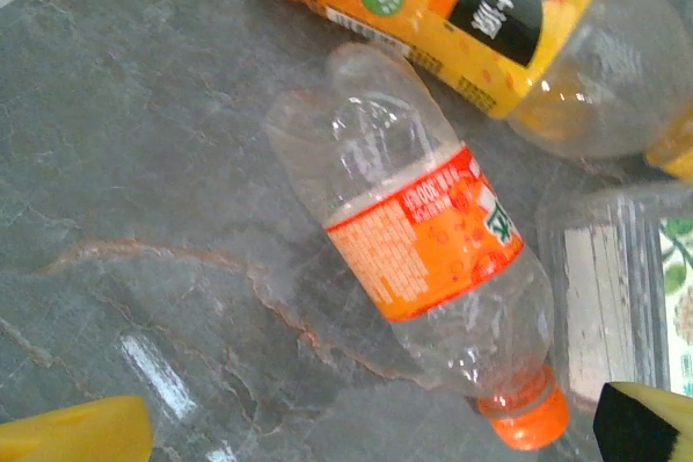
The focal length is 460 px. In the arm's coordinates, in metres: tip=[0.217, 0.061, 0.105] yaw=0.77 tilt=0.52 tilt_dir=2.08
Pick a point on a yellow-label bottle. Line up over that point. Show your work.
Yellow-label bottle: pixel (498, 19)
Where the gripper would land: (340, 333)
Offset right in the picture: about 0.049 m
Offset up in the picture: about 0.106 m
Picture right, in the arm's axes = (cos(yaw), sin(yaw)) = (cos(0.77), sin(0.77)) = (0.718, 0.696)
Picture up, in the arm's axes = (-sin(yaw), cos(yaw)) = (-0.696, 0.718)
Move = offset right * picture right + offset up * picture up = 0.049 * (0.718, 0.696) + 0.106 * (-0.696, 0.718) = (-0.039, 0.110) m
Goal = tip + move = (0.217, 0.061) + (-0.039, 0.110) = (0.178, 0.171) m
Length of the move = sqrt((-0.039)^2 + 0.110^2) = 0.117 m
Already lined up (within 0.02 m)? 0.117 >= 0.02, so no
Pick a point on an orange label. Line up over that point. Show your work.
Orange label: pixel (423, 232)
Where the gripper would land: (340, 333)
Offset right in the picture: about 0.023 m
Offset up in the picture: about 0.039 m
Picture right, in the arm's axes = (cos(yaw), sin(yaw)) = (cos(0.77), sin(0.77)) = (0.718, 0.696)
Picture up, in the arm's axes = (-sin(yaw), cos(yaw)) = (-0.696, 0.718)
Move = offset right * picture right + offset up * picture up = 0.023 * (0.718, 0.696) + 0.039 * (-0.696, 0.718) = (-0.011, 0.044) m
Goal = tip + move = (0.217, 0.061) + (-0.011, 0.044) = (0.206, 0.105) m
Length of the move = sqrt((-0.011)^2 + 0.044^2) = 0.045 m
Already lined up (within 0.02 m)? 0.045 >= 0.02, so no
